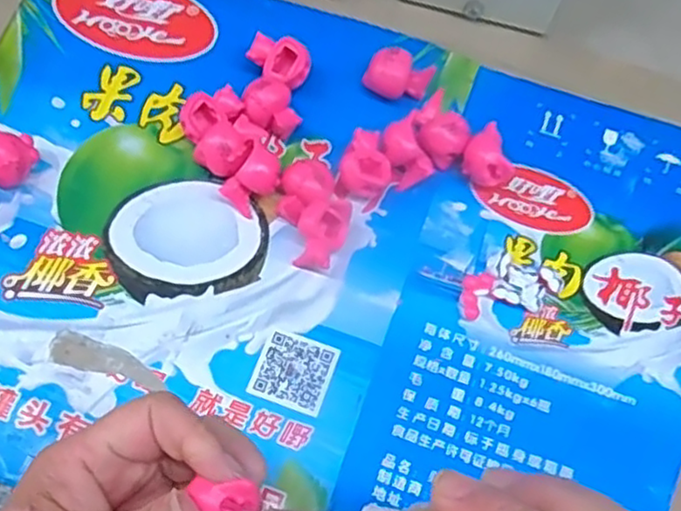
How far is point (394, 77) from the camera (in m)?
0.347
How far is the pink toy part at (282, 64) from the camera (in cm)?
36.0
